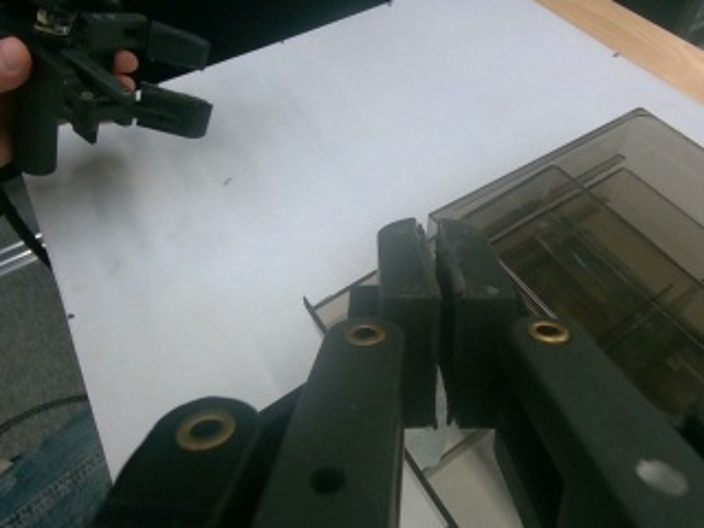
Query: So how far away from us is the spot at x=498, y=498 in this picture? (in centimetres) Number only.
Result: 22.8
Query: Quick sanity check: the spot at x=625, y=212 more than 61 centimetres out from the camera? Yes or no?
Result: no
Query: What's the z-distance of the spot at x=509, y=320 from the camera? (in centimetres) Number only.
Result: 7.9
Query: the spot at x=577, y=49 vs the spot at x=309, y=207, which is further away
Result: spot at x=577, y=49
Query: Along the viewing direction, how far away is the spot at x=680, y=203? (in centimetres) Number only.
Result: 23.5
Query: Distance, the spot at x=630, y=258 to the spot at x=577, y=49? (in centimetres) Number only.
Result: 27.5
Query: I'd like to know the distance between the spot at x=625, y=212 and the spot at x=498, y=498. (in centimetres) Number only.
Result: 16.8
Query: Looking at this photo, what's the depth of the spot at x=630, y=258? (in centimetres) Number only.
Result: 25.1
